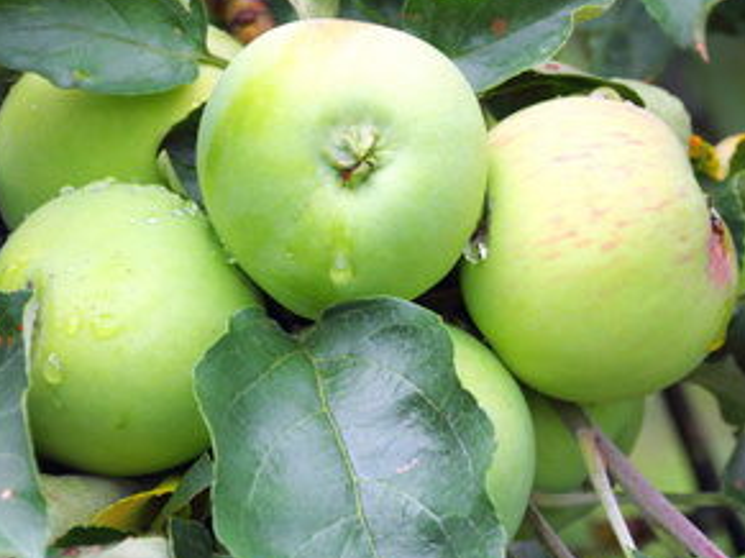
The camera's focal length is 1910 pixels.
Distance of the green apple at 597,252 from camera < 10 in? nope
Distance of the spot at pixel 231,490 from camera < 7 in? nope
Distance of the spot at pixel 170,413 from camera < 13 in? nope
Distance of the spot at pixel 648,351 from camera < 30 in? yep
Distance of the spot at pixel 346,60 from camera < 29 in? yep
